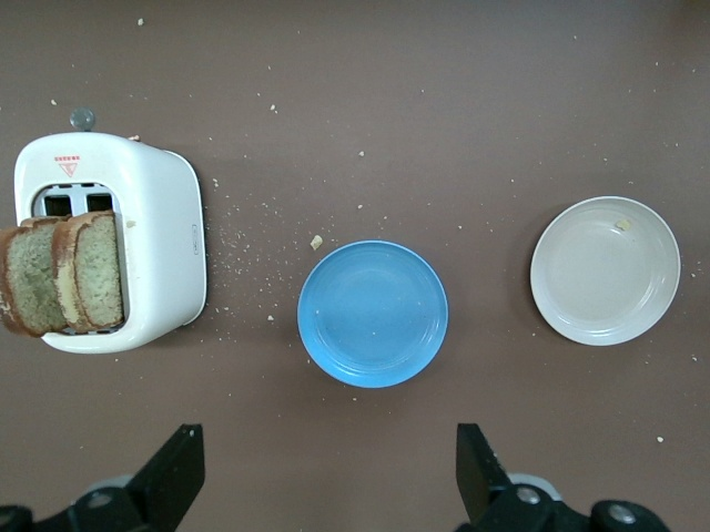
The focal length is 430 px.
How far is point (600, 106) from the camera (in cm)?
55.9
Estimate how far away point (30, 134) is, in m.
0.566
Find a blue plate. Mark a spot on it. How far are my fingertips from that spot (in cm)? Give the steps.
Where the fingertips would meet: pixel (331, 433), depth ≈ 16.4 cm
Blue plate: pixel (373, 309), depth ≈ 58.4 cm
Ahead = object depth - fingertip depth = 58.4 - 16.4 = 42.0 cm
Right of the fingertips ≈ 3.0 cm
Down from the fingertips ≈ -0.9 cm
Distance = √(ahead² + right² + down²) = √(42.0² + 3.0² + (-0.9)²) = 42.1 cm
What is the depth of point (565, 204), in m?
0.572
